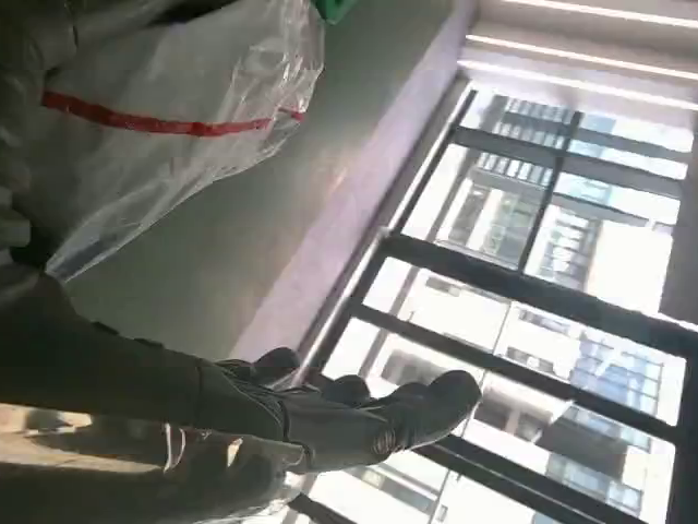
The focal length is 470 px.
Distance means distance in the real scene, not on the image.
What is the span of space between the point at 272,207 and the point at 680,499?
2.541 meters

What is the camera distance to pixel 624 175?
3208 millimetres

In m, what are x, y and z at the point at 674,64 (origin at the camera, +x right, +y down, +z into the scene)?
(2.053, -1.242, 2.936)

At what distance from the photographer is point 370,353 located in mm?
2898

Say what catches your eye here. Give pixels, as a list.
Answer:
- parcel (163, 121)

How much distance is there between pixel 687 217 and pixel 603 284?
2.035 ft

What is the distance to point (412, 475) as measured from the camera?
2.527m

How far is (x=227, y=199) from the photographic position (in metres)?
0.624

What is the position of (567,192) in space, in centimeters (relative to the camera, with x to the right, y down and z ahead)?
(150.9, -47.8, 323.4)

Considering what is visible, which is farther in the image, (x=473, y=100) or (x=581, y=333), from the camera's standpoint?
(x=473, y=100)

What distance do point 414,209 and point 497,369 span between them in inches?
50.45

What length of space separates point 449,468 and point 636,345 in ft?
4.106

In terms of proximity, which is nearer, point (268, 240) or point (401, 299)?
point (268, 240)

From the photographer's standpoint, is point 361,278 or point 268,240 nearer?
point 268,240

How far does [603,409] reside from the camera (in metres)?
2.493

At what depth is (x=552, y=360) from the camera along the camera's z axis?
8.758 feet

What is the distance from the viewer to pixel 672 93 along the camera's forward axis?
9.815ft

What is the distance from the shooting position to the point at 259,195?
2.247ft
